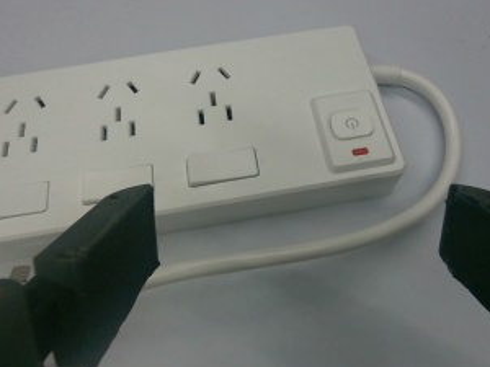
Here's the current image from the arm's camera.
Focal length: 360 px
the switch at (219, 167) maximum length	1.1 inches.
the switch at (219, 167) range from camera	5.9 inches.
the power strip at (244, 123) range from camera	6.3 inches.
